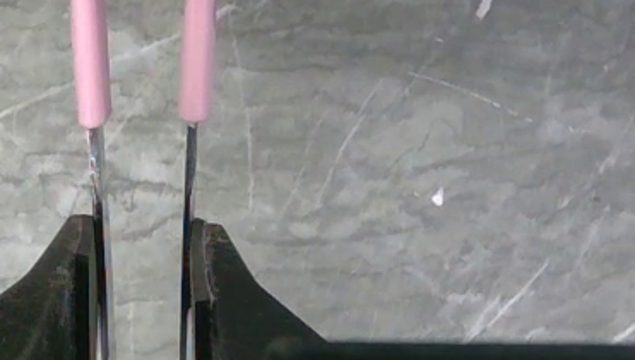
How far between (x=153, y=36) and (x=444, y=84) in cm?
9.9

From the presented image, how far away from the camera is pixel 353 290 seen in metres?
0.28

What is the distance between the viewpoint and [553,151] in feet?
0.91

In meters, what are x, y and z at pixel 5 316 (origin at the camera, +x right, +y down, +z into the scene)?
(-0.039, 0.017, 0.090)

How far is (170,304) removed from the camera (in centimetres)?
26.0

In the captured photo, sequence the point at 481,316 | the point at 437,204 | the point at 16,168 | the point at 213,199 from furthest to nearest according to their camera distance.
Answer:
the point at 481,316, the point at 437,204, the point at 213,199, the point at 16,168

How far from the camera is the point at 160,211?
24.8cm

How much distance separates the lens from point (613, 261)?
0.30m

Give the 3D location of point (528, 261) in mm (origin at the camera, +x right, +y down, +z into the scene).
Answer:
(75, 29, 291)

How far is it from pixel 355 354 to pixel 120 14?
0.20 m

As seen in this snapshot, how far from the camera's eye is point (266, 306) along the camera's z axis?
0.321 ft

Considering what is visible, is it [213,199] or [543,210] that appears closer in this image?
[213,199]

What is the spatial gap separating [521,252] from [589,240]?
2.6 cm

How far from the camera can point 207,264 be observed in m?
0.11

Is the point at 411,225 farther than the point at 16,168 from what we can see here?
Yes

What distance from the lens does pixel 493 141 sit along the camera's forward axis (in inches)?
10.65

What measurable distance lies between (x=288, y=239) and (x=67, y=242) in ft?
0.47

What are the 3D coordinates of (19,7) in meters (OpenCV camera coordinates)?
(-0.091, -0.053, 0.214)

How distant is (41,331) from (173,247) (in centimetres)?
16.8

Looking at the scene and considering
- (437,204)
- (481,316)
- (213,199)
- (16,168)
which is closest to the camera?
(16,168)

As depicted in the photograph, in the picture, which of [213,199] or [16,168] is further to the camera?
[213,199]

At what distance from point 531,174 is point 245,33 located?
11.5 cm

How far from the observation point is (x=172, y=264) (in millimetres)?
256
